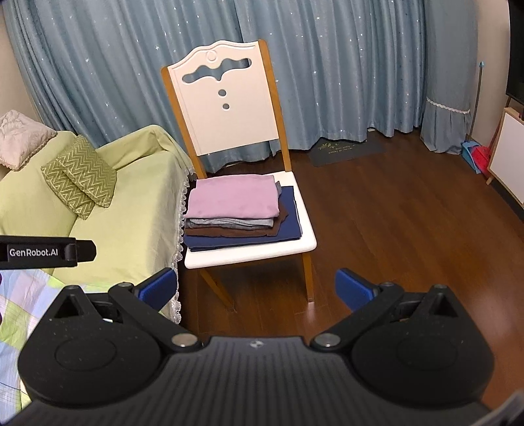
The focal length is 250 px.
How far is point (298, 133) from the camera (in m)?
1.63
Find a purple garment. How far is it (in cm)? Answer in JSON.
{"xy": [235, 196], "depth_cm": 70.7}
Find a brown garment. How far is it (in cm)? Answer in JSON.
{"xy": [210, 231], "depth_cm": 68.6}
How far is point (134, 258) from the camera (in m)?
0.82
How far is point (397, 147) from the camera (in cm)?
158.5
